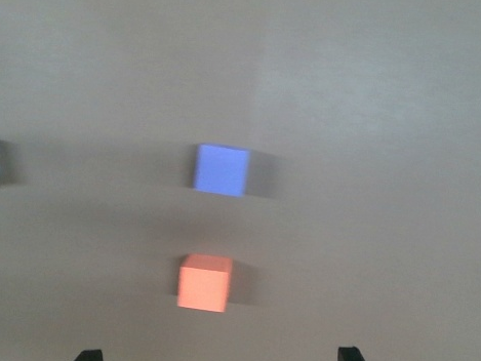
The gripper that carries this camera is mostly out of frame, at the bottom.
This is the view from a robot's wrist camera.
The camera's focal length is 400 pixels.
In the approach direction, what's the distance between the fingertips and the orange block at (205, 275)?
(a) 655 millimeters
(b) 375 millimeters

(b) 375 millimeters

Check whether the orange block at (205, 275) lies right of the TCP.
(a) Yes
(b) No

(b) No

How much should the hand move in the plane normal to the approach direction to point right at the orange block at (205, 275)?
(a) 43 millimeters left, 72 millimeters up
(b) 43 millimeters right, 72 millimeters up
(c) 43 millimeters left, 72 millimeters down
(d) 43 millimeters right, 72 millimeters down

(c) 43 millimeters left, 72 millimeters down

